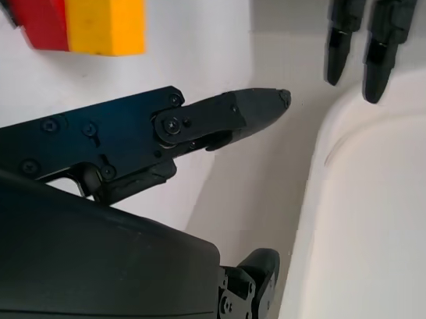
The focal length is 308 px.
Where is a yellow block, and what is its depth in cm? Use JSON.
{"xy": [105, 20], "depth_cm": 23.7}
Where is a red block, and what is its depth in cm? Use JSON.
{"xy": [37, 15], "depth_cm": 25.5}
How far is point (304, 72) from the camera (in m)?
0.989
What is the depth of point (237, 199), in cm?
75.4
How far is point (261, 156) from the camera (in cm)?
82.6
